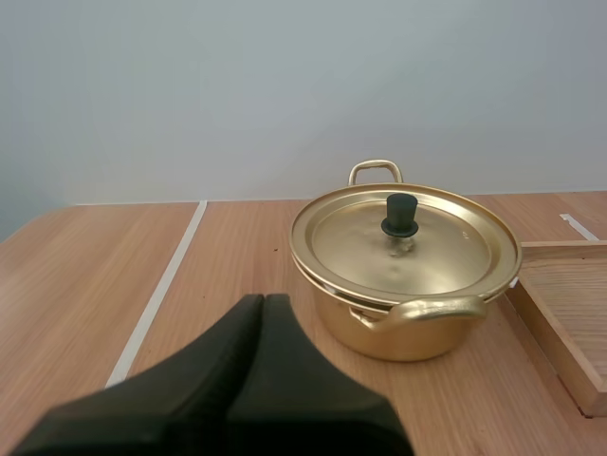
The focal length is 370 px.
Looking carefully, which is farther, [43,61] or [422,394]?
[43,61]

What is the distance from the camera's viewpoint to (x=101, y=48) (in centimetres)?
40.2

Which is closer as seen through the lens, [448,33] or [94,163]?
[448,33]

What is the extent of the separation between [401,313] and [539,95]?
1.203 ft

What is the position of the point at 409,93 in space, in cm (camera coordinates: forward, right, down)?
(42.5, 11.4, -15.4)

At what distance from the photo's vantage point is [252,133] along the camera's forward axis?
1.482 ft

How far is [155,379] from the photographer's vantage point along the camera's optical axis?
0.068 m

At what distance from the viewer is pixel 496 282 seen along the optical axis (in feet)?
0.751

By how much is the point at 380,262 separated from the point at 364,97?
0.244 meters

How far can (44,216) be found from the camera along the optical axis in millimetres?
481

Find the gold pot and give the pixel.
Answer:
(408, 328)

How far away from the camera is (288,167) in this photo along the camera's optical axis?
0.475m

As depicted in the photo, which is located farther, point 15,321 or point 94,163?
point 94,163

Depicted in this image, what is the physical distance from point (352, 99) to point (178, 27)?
0.204m

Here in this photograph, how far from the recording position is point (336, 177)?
481mm

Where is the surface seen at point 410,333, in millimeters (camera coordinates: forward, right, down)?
(235, 64, 68)

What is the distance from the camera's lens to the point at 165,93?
16.82 inches

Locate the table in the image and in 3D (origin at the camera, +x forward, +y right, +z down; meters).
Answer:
[96, 275], at (0.367, -0.215, 0.049)

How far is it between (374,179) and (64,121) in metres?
0.391
